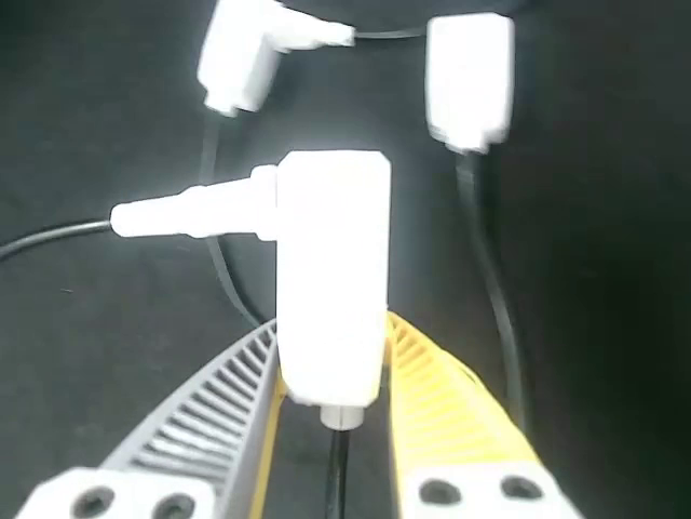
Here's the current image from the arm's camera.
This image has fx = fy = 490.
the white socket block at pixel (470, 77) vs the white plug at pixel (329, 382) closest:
The white plug
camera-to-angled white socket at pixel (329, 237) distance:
0.097m
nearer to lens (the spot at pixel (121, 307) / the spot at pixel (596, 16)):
The spot at pixel (596, 16)
